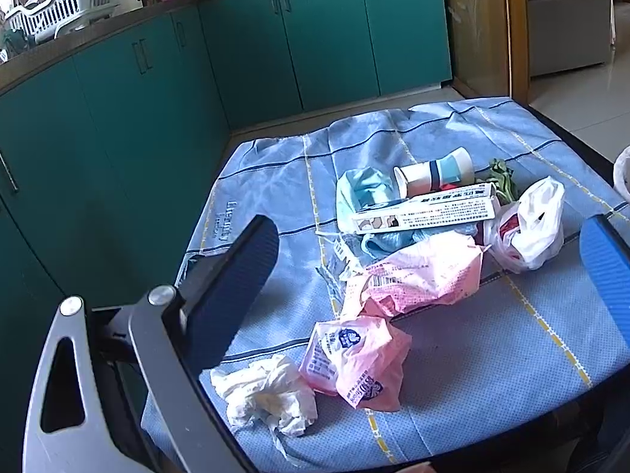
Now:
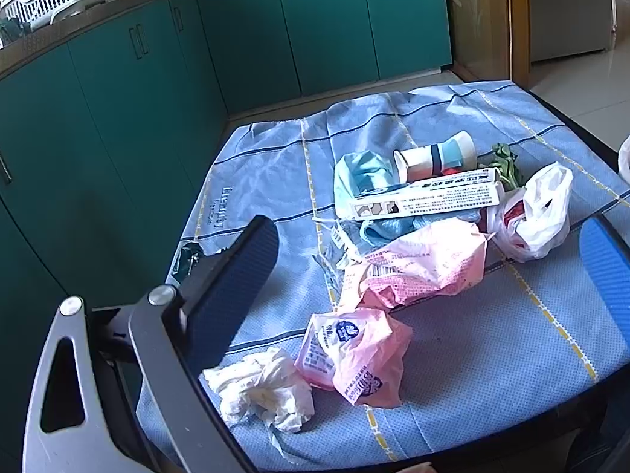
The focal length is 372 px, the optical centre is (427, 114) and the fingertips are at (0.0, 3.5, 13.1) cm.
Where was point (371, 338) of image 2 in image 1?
[372, 344]
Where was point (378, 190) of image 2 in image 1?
[379, 204]
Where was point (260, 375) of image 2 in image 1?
[265, 380]
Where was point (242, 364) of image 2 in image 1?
[248, 370]
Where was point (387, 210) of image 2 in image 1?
[387, 224]
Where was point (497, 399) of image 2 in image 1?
[493, 404]
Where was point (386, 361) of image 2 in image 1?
[387, 366]
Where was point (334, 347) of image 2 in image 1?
[337, 353]
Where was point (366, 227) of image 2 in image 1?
[367, 240]
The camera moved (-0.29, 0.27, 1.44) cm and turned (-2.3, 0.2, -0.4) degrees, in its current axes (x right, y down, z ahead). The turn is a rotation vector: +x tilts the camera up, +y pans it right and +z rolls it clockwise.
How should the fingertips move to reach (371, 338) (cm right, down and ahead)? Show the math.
In image 1: (372, 344)
Lens distortion: too large to triangulate
Estimated depth ≈ 19.8 cm
Right of the camera ≈ -3.5 cm
Down from the camera ≈ 13.8 cm
Offset = (right, down, depth) − fingertips = (-3.5, 13.8, 19.8) − (0.0, 3.5, 13.1) = (-3.5, 10.3, 6.7) cm
Is that point where the fingertips would close? no
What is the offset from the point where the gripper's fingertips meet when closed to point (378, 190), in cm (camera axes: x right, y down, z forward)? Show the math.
In image 1: (379, 204)
Lens distortion: small
With the camera's turn undone = (379, 204) rotated by (2.3, -0.2, 0.4) degrees = (378, 188)
Disparity in y = 188 − 190 = -2 px, too small to triangulate
Estimated depth ≈ 36.6 cm
Right of the camera ≈ -5.0 cm
Down from the camera ≈ 7.6 cm
Offset = (right, down, depth) − fingertips = (-5.0, 7.6, 36.6) − (0.0, 3.5, 13.1) = (-5.0, 4.1, 23.5) cm
Is that point where the fingertips would close? no
